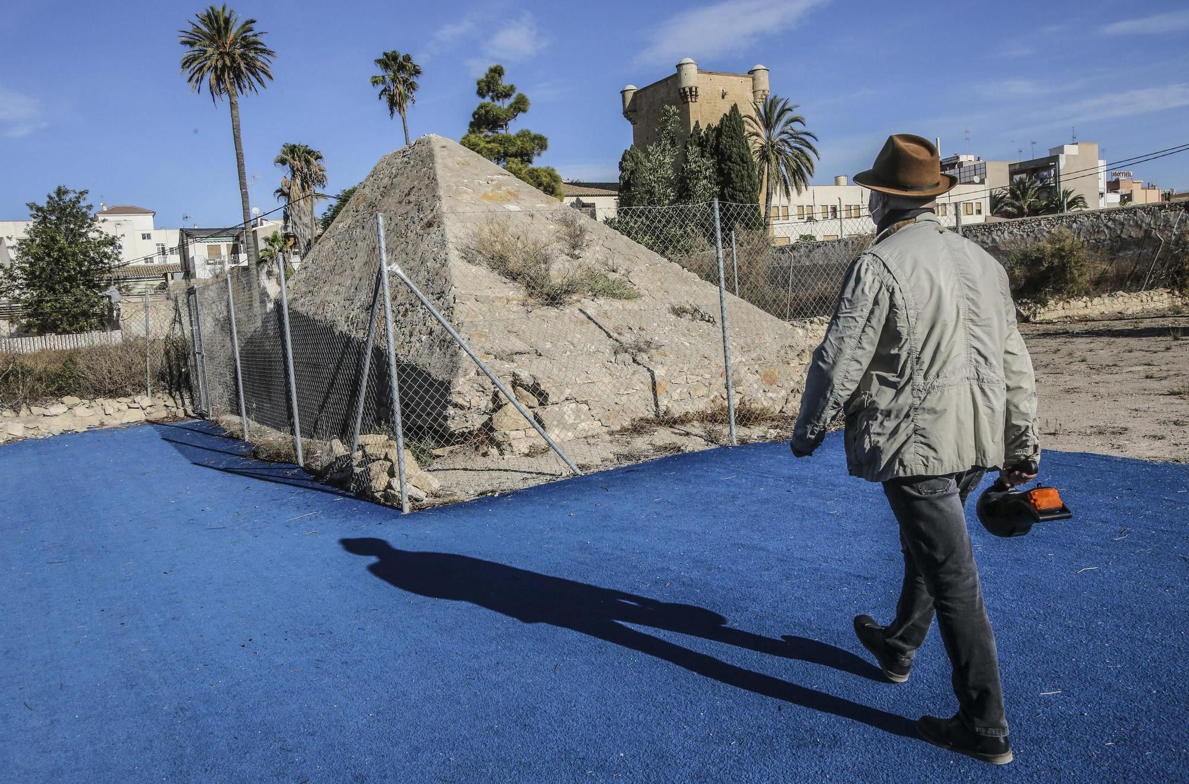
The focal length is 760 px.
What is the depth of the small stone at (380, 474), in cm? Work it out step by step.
Opposite edges: (381, 459), (378, 493)
True span ≈ 30.3 cm
Apparent span = √((381 - 378)² + (493 - 459)²) = 34 px
Distance from the camera = focal length × true span / apparent span = 760 × 30.3 / 34 = 677.3 cm
